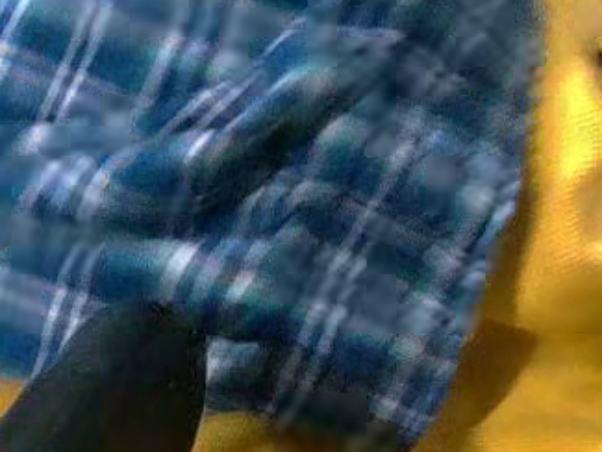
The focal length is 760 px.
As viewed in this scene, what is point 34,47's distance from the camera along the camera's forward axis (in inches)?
5.37

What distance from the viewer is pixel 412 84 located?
0.444ft

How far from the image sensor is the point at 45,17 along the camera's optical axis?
137mm

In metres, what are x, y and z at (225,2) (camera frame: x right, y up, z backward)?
(-0.013, 0.038, -0.137)

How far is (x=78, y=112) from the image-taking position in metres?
0.132

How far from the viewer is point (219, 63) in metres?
0.134

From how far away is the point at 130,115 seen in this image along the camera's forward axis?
13.0 cm

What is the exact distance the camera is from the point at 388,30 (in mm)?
132

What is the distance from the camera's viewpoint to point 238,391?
122 millimetres

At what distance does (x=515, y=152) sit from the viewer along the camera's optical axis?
140 millimetres

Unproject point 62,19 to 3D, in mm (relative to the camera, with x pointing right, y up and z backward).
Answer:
(-40, 34, -136)

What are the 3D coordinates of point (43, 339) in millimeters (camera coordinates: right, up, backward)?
(-38, -17, -117)
